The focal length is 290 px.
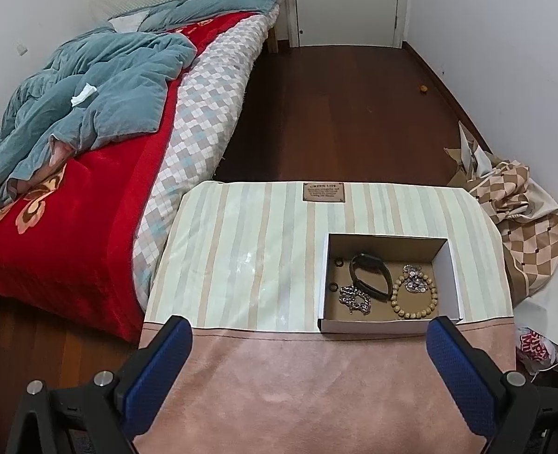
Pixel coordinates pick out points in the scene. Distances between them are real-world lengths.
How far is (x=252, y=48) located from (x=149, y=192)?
0.893 metres

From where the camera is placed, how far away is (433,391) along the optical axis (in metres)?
0.299

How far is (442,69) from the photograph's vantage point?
1379mm

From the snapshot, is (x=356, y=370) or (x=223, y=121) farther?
(x=223, y=121)

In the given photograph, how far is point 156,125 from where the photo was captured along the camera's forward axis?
62.0 cm

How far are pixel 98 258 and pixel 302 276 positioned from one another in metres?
0.361

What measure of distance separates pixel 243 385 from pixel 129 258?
0.913 feet

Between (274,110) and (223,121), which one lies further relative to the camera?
(274,110)

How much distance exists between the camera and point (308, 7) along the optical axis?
1.714 meters

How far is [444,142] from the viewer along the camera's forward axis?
121.1 cm

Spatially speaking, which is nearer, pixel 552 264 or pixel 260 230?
pixel 260 230

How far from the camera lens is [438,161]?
1145 millimetres

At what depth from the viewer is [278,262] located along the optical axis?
17.46 inches

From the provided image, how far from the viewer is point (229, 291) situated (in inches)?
16.79

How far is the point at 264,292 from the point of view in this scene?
41.8 centimetres

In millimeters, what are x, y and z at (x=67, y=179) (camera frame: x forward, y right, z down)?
(574, -543, -124)

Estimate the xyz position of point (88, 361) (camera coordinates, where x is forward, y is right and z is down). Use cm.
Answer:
(80.7, -73.0, 48.8)

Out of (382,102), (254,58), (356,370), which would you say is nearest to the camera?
(356,370)

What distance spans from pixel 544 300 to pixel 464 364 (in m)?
0.869

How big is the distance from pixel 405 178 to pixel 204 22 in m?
1.369

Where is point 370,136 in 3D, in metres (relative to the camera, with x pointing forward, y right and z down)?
(1.274, 0.432, -0.440)

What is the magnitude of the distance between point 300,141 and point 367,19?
1457 mm

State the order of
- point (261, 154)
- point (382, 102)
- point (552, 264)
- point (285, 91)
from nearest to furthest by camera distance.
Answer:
point (552, 264), point (261, 154), point (382, 102), point (285, 91)
